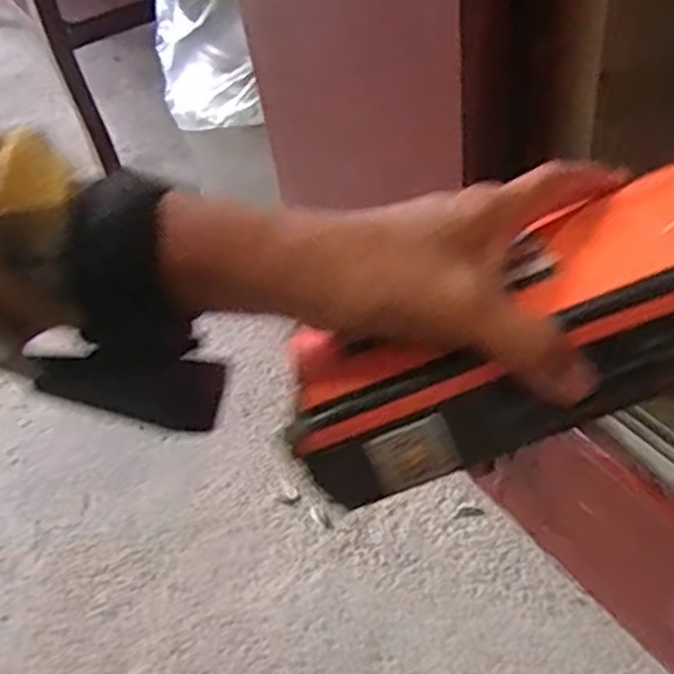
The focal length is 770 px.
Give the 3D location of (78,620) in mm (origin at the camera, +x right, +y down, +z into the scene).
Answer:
(-227, 249, 713)

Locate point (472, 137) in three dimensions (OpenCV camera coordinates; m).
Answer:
(0.072, -0.106, 0.399)

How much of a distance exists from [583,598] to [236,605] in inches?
11.87

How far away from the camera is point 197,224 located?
0.851 ft

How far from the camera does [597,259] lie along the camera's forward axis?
0.913 feet

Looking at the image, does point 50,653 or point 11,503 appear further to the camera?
point 11,503

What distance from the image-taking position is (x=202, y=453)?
819 millimetres

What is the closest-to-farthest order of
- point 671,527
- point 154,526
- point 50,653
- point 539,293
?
point 539,293 → point 671,527 → point 50,653 → point 154,526

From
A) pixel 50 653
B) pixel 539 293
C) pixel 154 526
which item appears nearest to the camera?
pixel 539 293

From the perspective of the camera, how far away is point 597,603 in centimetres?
64.7

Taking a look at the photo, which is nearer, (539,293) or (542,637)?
(539,293)

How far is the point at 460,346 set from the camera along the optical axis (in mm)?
263

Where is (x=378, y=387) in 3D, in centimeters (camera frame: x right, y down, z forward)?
(1.5, 1.8, 27.6)

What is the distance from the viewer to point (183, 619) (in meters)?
0.701

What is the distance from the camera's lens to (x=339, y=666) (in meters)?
0.648

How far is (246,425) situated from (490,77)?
0.534 m

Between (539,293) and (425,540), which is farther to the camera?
(425,540)

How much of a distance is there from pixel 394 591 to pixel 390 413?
456 mm

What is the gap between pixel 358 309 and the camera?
0.256 metres

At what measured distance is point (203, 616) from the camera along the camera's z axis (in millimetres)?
700

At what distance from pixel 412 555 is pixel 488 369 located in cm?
47.5

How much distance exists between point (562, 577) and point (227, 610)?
0.966 feet

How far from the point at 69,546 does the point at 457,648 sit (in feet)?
1.245
